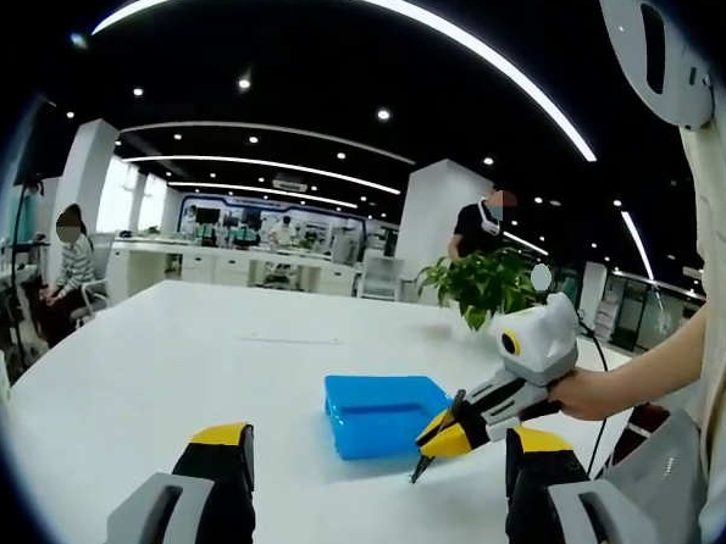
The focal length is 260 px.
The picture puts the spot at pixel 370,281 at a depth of 121.5 inches.
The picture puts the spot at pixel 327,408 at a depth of 12.2 inches.
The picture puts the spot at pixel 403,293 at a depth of 127.5 inches.
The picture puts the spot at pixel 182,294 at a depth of 29.7 inches.
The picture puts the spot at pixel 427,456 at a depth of 8.0 inches.
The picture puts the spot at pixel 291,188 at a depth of 205.0 inches.
